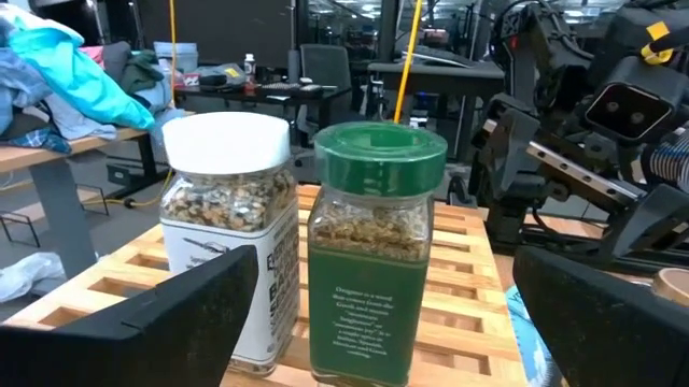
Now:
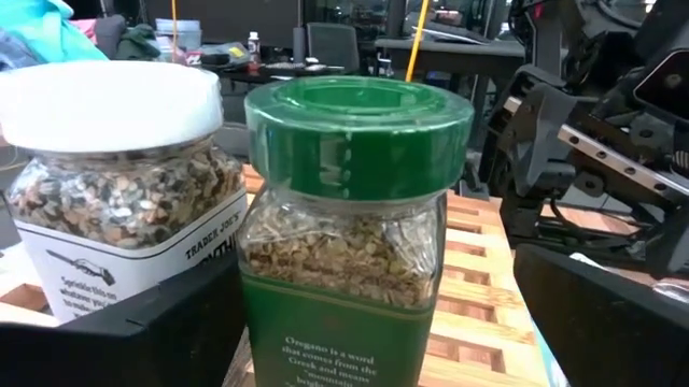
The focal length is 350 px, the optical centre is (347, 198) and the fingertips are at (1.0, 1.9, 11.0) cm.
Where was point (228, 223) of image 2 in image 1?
[291, 218]
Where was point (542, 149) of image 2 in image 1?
[513, 163]
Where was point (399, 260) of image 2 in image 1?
[407, 232]
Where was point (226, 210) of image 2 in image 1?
[290, 209]
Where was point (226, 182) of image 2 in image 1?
[290, 191]
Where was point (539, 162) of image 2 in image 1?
[511, 173]
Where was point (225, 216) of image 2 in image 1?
[290, 213]
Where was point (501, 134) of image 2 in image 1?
[481, 151]
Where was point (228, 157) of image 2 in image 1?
[291, 175]
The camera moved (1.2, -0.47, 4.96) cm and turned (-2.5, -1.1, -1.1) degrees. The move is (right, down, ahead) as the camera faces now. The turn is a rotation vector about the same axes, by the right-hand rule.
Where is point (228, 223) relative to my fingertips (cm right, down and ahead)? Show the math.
In image 1: (291, 218)
Lens distortion: small
Corrected for the turn = (291, 218) rotated by (2.5, 1.1, 1.1) degrees = (298, 202)
Disparity in x = 298 - 228 = 70 px
Pixels from centre = 298 - 347 = -49 px
Depth = (focal length * move right - pixels from centre * move ahead) / disparity = (350 * 1.2 - (-49) * 4.96) / 70 = (420 - (-243.04)) / 70 = 663.04 / 70 = 9.5 cm
Right of the camera = (x - centre x) * depth / focal length = (228 - 347) * 9.5 / 350 = -3.2 cm
Down from the camera = (y - centre y) * depth / focal length = (223 - 198) * 9.5 / 350 = 0.7 cm
Offset = (right, down, depth) - fingertips = (-3.2, 0.7, 9.5) - (1.0, 1.9, 11.0) = (-4.2, -1.2, -1.5) cm
Would the fingertips close on that exact spot? maybe
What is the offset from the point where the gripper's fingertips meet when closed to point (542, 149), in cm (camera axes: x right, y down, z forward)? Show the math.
In image 1: (513, 163)
Lens distortion: small
Corrected for the turn = (513, 163) rotated by (2.5, 1.1, 1.1) degrees = (523, 150)
Disparity in x = 523 - 542 = -19 px
Pixels from centre = 523 - 347 = 176 px
Depth = (focal length * move right - pixels from centre * move ahead) / disparity = (350 * 1.2 - 176 * 4.96) / (-19) = (420 - 872.96) / (-19) = -452.96 / (-19) = 23.8 cm
Right of the camera = (x - centre x) * depth / focal length = (542 - 347) * 23.8 / 350 = 13.3 cm
Down from the camera = (y - centre y) * depth / focal length = (149 - 198) * 23.8 / 350 = -3.3 cm
Offset = (right, down, depth) - fingertips = (13.3, -3.3, 23.8) - (1.0, 1.9, 11.0) = (12.3, -5.2, 12.8) cm
Would the fingertips close on that exact spot? no
